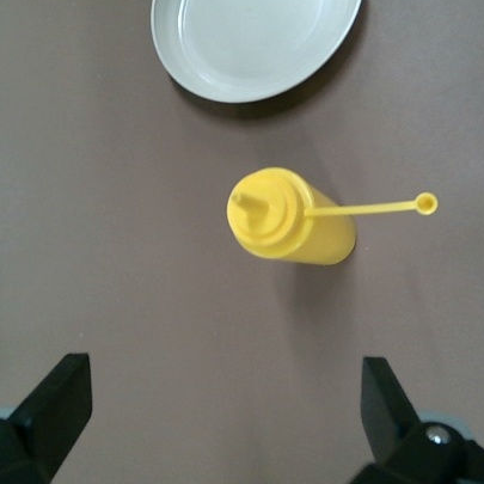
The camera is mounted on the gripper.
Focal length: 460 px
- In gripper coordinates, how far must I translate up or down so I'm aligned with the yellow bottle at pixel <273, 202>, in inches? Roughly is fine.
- up: 2 in
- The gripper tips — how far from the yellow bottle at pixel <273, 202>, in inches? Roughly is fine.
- about 4 in
